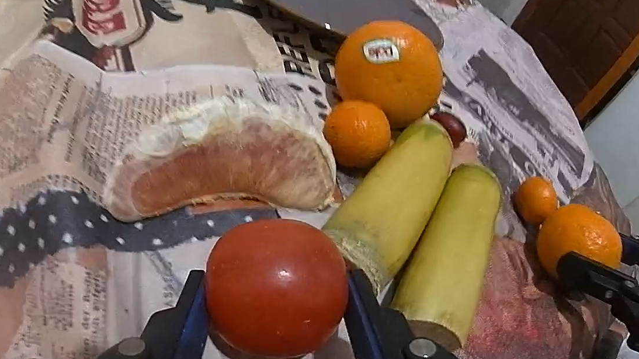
How long is the peeled pomelo wedge at <224, 147>? Measure in centimeters. Roughly is fine.
Answer:
roughly 9 centimetres
Does the glossy red tomato at <276, 276> surpass 9 centimetres in width?
Answer:
no
Planning a pinch grasp on the peeled pomelo wedge at <224, 147>: how wide is it? Measure in centimeters. Roughly is fine.
Answer:
roughly 4 centimetres
Taking depth into account, what's the distance between the glossy red tomato at <276, 276> and the peeled pomelo wedge at <224, 147>? Measure in centimeters. Roughly is fine.
Answer:
roughly 7 centimetres
ok so the peeled pomelo wedge at <224, 147> and the glossy red tomato at <276, 276>, which one is further away from the camera in this shot
Answer:
the peeled pomelo wedge
